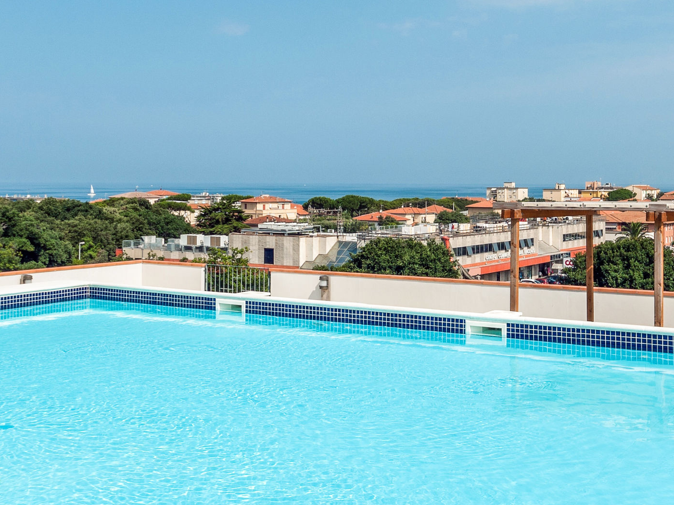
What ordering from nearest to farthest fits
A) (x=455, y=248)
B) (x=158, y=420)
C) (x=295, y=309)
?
(x=158, y=420) → (x=295, y=309) → (x=455, y=248)

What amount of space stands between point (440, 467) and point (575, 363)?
9.16 feet

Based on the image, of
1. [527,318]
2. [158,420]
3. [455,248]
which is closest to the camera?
[158,420]

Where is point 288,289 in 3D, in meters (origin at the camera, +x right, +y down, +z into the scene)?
(-0.65, 0.50, 9.44)

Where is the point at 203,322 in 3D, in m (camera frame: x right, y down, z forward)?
(-1.55, 0.82, 8.20)

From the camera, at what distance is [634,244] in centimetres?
2831

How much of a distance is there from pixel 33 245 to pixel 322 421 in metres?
31.9

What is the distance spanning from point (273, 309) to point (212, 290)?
2.03 meters

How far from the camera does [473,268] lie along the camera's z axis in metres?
53.8

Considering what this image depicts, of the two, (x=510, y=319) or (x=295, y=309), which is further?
(x=295, y=309)

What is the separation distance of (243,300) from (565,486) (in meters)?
5.40

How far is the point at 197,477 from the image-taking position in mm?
3620

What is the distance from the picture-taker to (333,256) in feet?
167

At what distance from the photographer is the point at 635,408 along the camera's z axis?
478 centimetres

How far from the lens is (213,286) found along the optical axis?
32.3ft

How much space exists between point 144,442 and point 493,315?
12.6ft

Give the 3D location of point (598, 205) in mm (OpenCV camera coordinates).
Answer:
(2468, -441, 6605)

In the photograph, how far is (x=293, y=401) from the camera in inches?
199

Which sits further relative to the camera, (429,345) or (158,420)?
(429,345)

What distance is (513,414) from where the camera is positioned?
15.3ft

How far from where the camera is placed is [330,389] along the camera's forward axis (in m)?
5.40

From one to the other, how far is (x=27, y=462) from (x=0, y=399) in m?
1.47

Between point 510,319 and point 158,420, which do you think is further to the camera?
point 510,319
